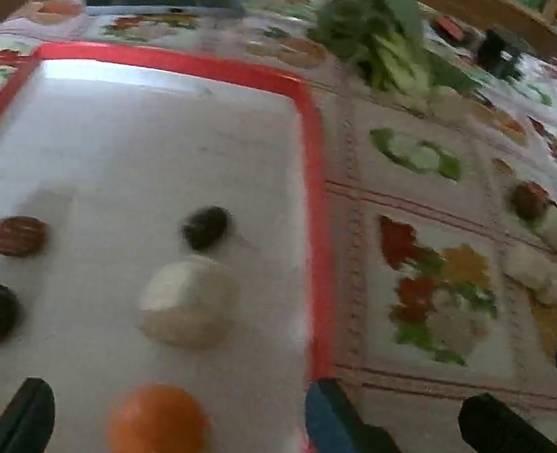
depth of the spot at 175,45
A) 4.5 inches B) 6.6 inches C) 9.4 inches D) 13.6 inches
D)
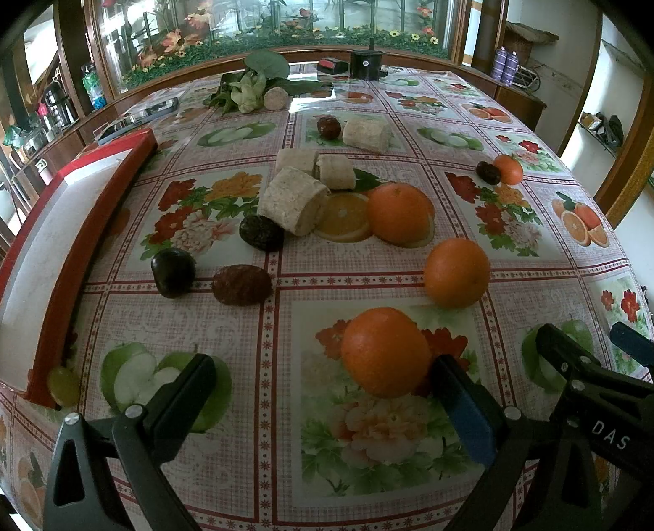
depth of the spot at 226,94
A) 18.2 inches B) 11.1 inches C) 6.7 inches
B)
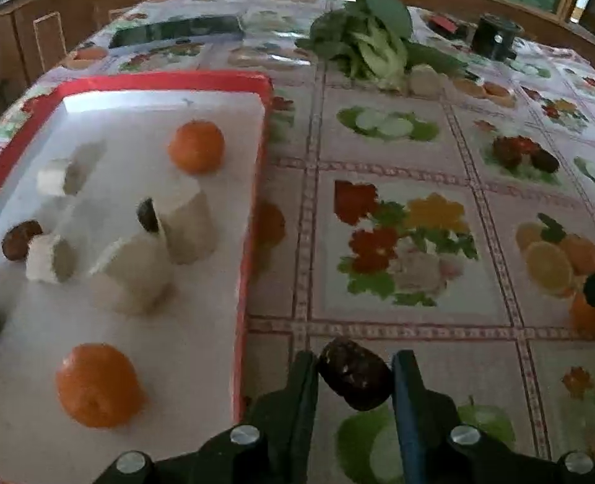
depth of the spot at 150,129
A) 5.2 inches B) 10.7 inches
B)
